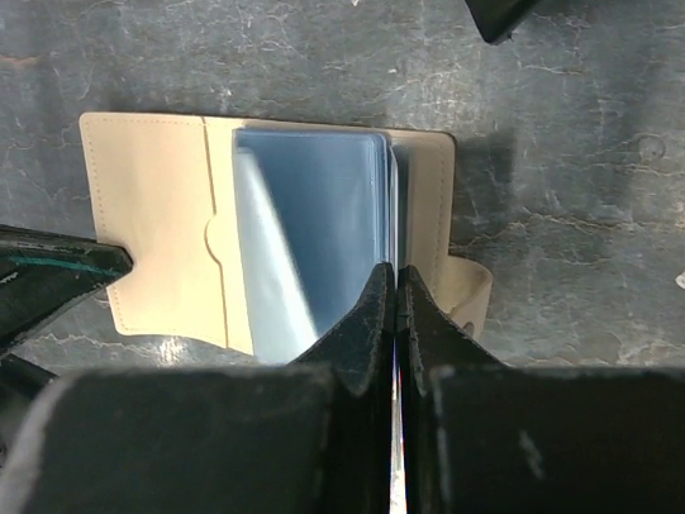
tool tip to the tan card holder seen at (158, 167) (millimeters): 125
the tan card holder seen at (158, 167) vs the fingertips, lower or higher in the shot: higher
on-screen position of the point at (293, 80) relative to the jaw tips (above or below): above
